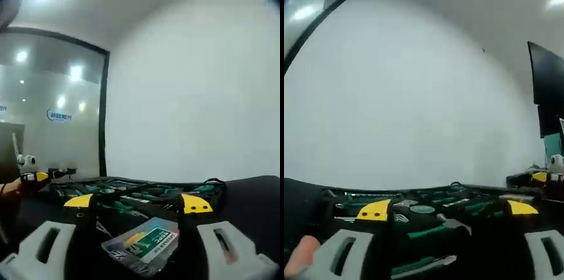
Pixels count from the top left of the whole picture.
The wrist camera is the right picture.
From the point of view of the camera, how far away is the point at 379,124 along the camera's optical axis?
0.638 metres

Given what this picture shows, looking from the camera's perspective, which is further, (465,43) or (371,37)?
(465,43)

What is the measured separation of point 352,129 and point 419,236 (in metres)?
0.556

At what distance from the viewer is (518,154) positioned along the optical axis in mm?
1387

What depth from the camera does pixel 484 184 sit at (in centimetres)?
98.5

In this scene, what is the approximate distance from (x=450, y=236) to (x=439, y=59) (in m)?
1.072

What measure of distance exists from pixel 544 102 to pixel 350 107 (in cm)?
94.8

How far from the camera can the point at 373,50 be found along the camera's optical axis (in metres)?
0.641

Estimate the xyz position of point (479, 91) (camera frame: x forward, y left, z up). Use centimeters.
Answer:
(108.9, -48.2, 44.3)

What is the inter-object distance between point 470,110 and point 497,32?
50.48 inches

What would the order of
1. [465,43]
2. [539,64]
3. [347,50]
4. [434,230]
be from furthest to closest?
[465,43] > [347,50] > [539,64] > [434,230]

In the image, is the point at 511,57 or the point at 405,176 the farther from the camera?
the point at 511,57

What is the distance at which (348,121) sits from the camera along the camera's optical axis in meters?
0.557

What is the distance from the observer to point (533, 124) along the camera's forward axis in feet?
6.395

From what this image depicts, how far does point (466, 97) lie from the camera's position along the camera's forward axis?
0.992 metres

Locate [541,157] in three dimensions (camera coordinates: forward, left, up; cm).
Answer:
(196.2, -236.4, -35.4)

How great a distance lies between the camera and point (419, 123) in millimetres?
752
